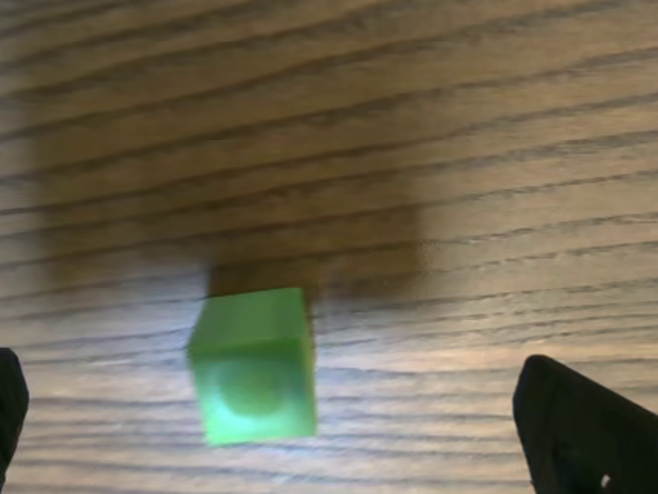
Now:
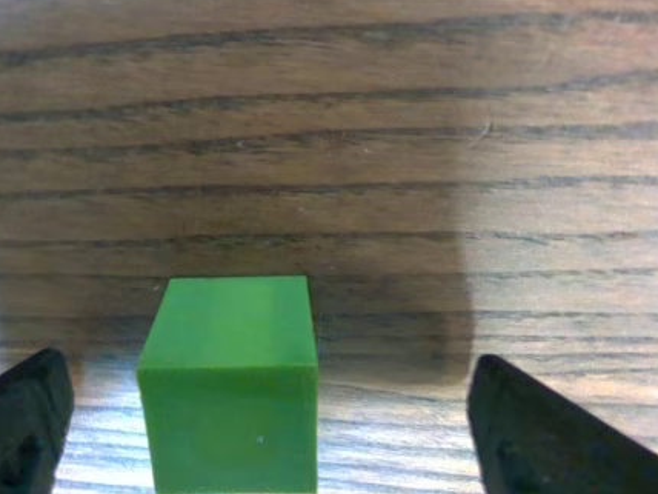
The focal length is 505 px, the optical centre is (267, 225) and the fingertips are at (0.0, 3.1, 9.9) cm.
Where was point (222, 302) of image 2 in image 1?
[240, 306]
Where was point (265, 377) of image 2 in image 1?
[269, 347]
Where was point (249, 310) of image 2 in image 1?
[258, 308]
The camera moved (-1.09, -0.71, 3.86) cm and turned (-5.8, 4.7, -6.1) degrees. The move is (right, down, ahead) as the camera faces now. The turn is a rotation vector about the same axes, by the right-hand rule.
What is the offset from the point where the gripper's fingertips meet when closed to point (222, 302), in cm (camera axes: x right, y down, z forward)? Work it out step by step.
Same point in image 1: (240, 306)
Lens distortion: small
Without the rotation = (240, 306) rotated by (5.8, -4.7, 6.1) degrees = (193, 249)
Disparity in y = 249 - 302 = -53 px
Pixels from centre = 249 - 225 = 24 px
Depth = (focal length * move down - pixels from centre * move ahead) / disparity = (505 * (-0.71) - 24 * 3.86) / (-53) = (-358.55 - 92.64) / (-53) = -451.19 / (-53) = 8.5 cm
Right of the camera = (x - centre x) * depth / focal length = (222 - 267) * 8.5 / 505 = -0.8 cm
Down from the camera = (y - centre y) * depth / focal length = (302 - 225) * 8.5 / 505 = 1.3 cm
From the fingertips = (right, down, depth) - fingertips = (-0.8, 1.3, 8.5) - (0.0, 3.1, 9.9) = (-0.8, -1.8, -1.4) cm
Is that point where the fingertips would close? no
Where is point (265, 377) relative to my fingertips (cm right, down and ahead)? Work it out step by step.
Same point in image 1: (269, 347)
Lens distortion: small
Without the rotation = (269, 347) rotated by (5.8, -4.7, 6.1) degrees = (218, 292)
Disparity in y = 292 - 377 = -85 px
Pixels from centre = 292 - 225 = 67 px
Depth = (focal length * move down - pixels from centre * move ahead) / disparity = (505 * (-0.71) - 67 * 3.86) / (-85) = (-358.55 - 258.62) / (-85) = -617.17 / (-85) = 7.3 cm
Right of the camera = (x - centre x) * depth / focal length = (265 - 267) * 7.3 / 505 = 0.0 cm
Down from the camera = (y - centre y) * depth / focal length = (377 - 225) * 7.3 / 505 = 2.2 cm
From the fingertips = (right, down, depth) - fingertips = (0.0, 2.2, 7.3) - (0.0, 3.1, 9.9) = (0.0, -0.9, -2.6) cm
Is that point where the fingertips would close? no
